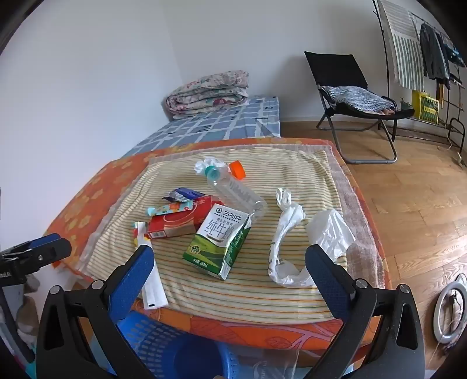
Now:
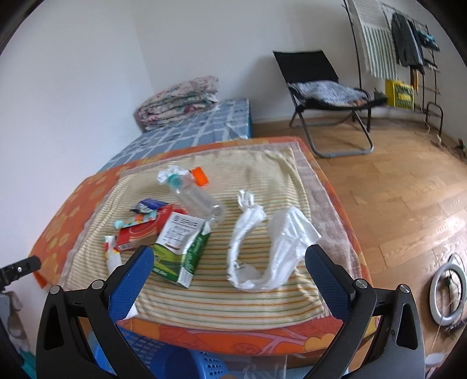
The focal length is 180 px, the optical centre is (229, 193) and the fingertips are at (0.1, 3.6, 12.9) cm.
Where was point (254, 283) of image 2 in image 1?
[293, 279]
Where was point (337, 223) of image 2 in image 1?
[366, 229]
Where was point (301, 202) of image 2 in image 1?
[335, 205]
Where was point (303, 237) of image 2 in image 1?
[341, 238]
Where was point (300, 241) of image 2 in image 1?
[338, 242]
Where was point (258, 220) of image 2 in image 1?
[299, 219]
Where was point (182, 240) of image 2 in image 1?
[225, 232]
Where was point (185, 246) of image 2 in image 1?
[228, 239]
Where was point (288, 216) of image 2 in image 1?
[329, 218]
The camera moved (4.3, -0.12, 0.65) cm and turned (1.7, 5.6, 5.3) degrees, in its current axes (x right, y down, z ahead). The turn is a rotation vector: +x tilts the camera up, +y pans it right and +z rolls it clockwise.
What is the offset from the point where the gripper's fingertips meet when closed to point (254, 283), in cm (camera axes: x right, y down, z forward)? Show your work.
Same point in image 1: (293, 279)
Lens distortion: too large to triangulate
Depth ≈ 20.5 cm
Right of the camera ≈ 3.1 cm
Down from the camera ≈ 11.3 cm
Offset = (right, down, depth) - fingertips = (3.1, 11.3, 20.5) - (0.1, 3.6, 12.9) = (3.0, 7.7, 7.6) cm
Between the fingers? no
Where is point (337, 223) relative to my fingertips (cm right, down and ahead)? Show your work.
Same point in image 1: (366, 229)
Lens distortion: too large to triangulate
Depth ≈ 27.2 cm
Right of the camera ≈ 18.9 cm
Down from the camera ≈ 5.2 cm
Offset = (right, down, depth) - fingertips = (18.9, 5.2, 27.2) - (0.1, 3.6, 12.9) = (18.8, 1.6, 14.3) cm
Between the fingers? no
